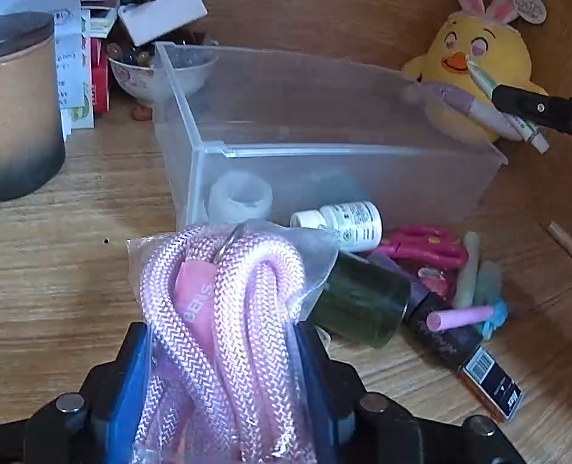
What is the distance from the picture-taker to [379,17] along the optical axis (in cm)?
42.3

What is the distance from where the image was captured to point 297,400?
9.5 cm

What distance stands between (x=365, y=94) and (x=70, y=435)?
0.381 metres

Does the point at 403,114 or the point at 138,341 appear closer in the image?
the point at 138,341

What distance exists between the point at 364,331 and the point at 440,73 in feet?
1.214

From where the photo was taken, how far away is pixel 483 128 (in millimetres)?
384

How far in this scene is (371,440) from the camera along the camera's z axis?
0.068 meters

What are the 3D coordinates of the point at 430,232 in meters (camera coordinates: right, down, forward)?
(0.116, 0.000, 0.282)

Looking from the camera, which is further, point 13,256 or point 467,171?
point 467,171

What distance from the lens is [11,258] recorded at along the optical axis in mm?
175

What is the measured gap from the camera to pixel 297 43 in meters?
0.416

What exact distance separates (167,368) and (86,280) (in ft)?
0.362

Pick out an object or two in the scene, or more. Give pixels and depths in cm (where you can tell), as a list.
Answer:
- tube (526, 130): 21.6 cm
- clear plastic bin (321, 149)

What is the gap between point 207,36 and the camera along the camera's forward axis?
0.328 m

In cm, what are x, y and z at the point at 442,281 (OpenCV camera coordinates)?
(10.8, 3.3, 24.0)

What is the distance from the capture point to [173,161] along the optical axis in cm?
22.3

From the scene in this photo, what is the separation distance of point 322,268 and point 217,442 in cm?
7.4

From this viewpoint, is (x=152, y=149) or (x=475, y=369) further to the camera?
(x=152, y=149)
